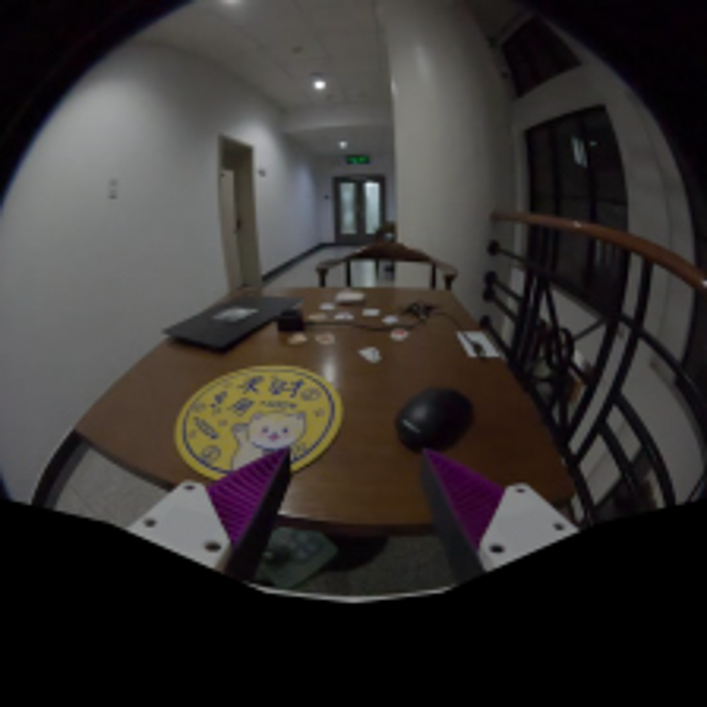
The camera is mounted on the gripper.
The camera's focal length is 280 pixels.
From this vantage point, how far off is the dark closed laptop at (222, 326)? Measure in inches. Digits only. 21.9
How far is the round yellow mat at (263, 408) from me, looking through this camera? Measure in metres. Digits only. 0.337
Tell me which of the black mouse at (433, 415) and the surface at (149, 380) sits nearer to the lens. black mouse at (433, 415)
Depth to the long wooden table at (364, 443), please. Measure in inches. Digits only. 11.3
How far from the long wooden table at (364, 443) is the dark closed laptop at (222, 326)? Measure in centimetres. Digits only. 43.1
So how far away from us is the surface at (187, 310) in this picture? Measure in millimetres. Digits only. 2250
